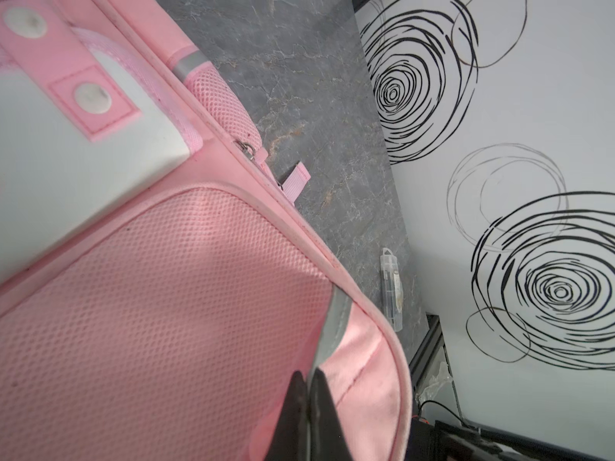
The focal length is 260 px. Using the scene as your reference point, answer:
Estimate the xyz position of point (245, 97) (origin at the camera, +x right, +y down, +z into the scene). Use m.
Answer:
(-0.074, -0.147, 0.309)

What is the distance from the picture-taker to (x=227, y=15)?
30.7 centimetres

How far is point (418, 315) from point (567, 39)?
1.694ft

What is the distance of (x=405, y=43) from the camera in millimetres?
568

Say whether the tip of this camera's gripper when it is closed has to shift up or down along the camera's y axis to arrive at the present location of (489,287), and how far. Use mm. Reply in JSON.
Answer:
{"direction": "down", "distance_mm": 64}

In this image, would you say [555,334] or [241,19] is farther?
[555,334]

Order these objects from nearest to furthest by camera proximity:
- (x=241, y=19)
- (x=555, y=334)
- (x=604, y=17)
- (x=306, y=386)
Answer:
(x=306, y=386)
(x=241, y=19)
(x=604, y=17)
(x=555, y=334)

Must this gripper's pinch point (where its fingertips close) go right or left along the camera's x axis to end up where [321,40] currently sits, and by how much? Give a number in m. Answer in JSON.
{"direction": "right", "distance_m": 0.024}

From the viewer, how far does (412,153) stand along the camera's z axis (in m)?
0.603

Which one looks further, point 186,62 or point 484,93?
point 484,93

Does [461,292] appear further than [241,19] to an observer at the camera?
Yes

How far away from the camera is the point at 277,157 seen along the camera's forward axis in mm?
331

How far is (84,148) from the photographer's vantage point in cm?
11.6

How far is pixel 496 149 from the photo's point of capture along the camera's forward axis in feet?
1.652

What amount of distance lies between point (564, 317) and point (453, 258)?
21.0 cm

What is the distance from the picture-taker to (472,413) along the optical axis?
0.636 meters

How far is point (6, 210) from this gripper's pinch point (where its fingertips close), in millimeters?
129

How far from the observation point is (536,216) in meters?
0.485

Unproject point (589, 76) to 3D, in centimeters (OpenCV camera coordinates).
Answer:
(44.7, -22.8, 41.1)

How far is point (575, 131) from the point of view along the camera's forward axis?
43.1cm

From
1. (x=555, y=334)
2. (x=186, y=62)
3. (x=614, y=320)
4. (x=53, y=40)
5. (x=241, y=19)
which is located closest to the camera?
(x=53, y=40)

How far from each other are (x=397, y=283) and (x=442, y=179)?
259mm

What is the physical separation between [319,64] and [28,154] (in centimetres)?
42.2

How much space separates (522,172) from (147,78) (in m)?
0.601

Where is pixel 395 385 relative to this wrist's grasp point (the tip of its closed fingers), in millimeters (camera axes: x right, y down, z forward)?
(42, 15, 26)

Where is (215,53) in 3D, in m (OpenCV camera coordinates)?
(-0.102, -0.182, 0.287)

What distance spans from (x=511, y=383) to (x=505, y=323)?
0.445 ft
